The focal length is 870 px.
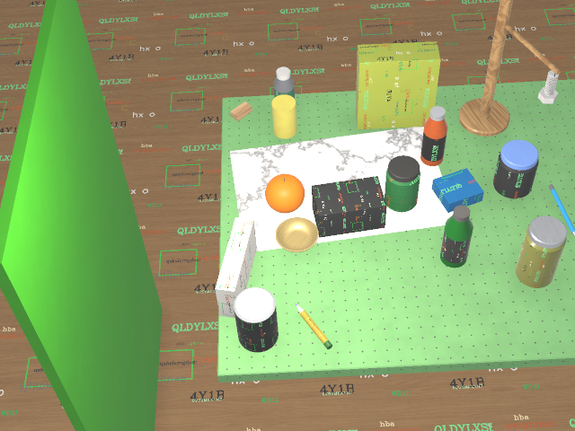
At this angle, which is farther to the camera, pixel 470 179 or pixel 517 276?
pixel 470 179

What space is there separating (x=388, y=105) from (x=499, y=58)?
0.25 meters

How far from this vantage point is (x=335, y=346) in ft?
5.22

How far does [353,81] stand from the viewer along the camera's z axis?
3332 millimetres

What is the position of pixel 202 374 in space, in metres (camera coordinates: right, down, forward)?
(-0.250, 0.469, 2.570)

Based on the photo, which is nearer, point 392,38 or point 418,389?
point 418,389

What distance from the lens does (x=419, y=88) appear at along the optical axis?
1.84 meters

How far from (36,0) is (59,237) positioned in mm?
2438

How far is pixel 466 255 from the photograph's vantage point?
5.492 ft

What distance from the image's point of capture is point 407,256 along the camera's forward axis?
171.0 centimetres

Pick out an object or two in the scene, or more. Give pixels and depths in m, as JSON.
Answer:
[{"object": "bolt", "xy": [549, 89], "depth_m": 1.652}, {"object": "box", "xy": [457, 189], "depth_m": 1.771}]

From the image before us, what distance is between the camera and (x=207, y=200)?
2.99 metres

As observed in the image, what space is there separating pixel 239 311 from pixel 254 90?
1918mm

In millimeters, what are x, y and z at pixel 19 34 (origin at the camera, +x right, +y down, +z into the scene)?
(-1100, -743, 3585)

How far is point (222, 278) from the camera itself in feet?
5.19

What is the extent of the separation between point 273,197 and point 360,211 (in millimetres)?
177

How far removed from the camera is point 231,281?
1.58 metres

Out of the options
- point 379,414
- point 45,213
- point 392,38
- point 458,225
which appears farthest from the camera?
point 392,38
